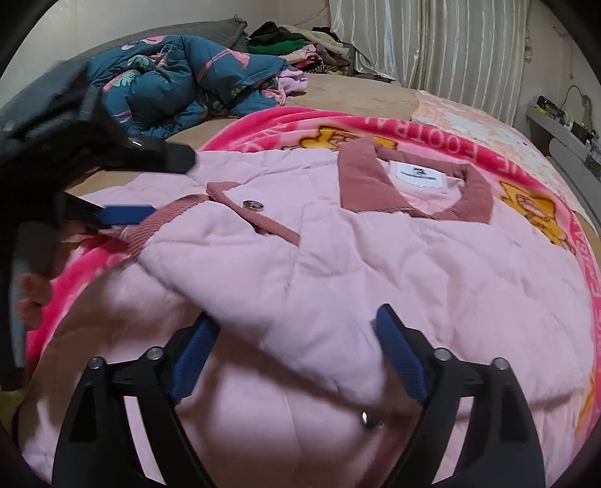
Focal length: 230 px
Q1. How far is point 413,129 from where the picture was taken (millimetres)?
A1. 403 millimetres

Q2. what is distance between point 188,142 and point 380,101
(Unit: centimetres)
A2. 71.6 centimetres

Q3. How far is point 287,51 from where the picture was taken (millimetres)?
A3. 1367 millimetres

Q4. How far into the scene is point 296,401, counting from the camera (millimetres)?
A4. 117 millimetres

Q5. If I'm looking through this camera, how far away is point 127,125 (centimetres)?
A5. 46.4 centimetres

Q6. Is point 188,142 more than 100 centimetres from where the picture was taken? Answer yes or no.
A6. no

